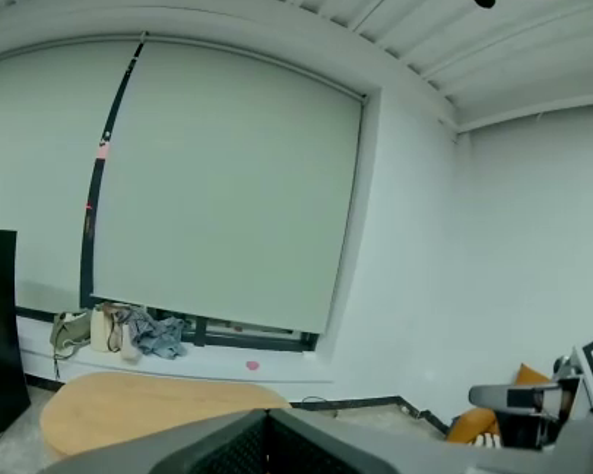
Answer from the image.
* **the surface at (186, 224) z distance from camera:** 1.3 meters.
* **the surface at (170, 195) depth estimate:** 1.3 meters.
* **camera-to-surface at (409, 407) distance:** 1.5 meters.
